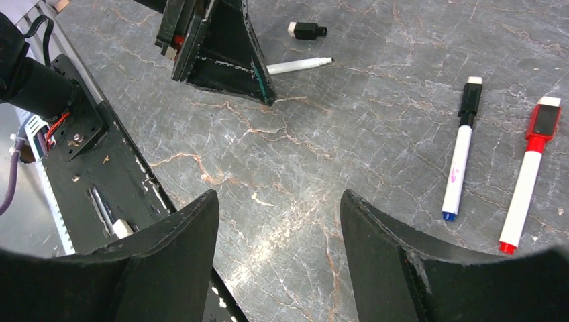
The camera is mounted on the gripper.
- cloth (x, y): not in frame
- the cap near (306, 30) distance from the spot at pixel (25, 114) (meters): 0.439
